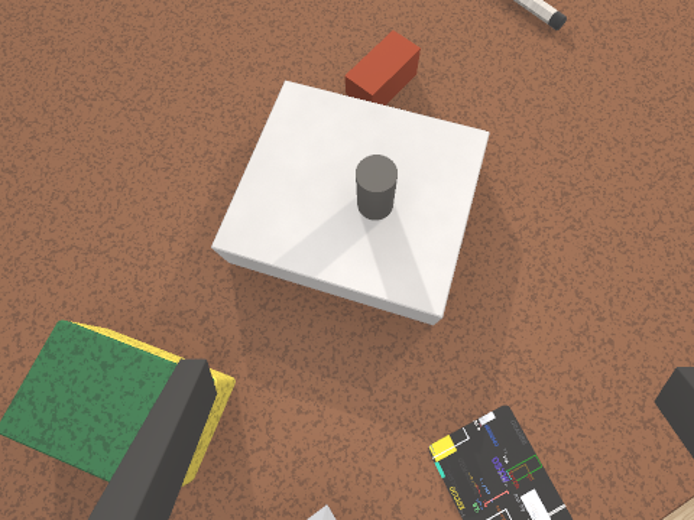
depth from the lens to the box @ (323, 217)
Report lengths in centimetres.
The box @ (323, 217) sits about 23.5 cm away.
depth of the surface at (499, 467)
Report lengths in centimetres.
The surface at (499, 467) sits about 22.0 cm away.
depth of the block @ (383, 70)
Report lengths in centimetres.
The block @ (383, 70) sits about 27.3 cm away.
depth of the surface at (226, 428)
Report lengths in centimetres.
The surface at (226, 428) sits about 23.5 cm away.
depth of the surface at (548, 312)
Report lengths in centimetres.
The surface at (548, 312) sits about 24.4 cm away.
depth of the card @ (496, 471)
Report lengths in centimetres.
The card @ (496, 471) sits about 21.9 cm away.
